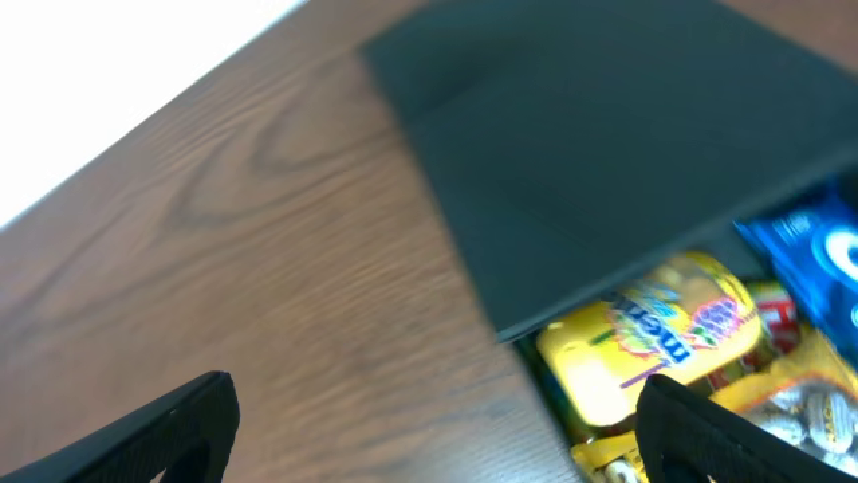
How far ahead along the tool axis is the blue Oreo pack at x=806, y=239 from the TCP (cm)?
About 12.1cm, forward only.

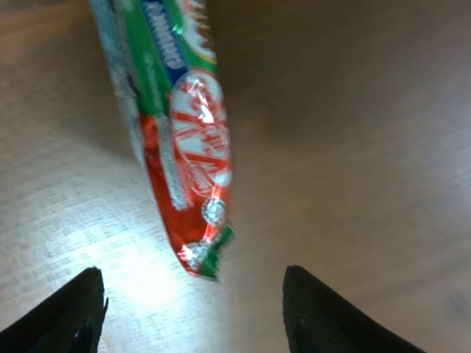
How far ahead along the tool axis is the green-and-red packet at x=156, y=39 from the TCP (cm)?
About 3.1cm, forward only.

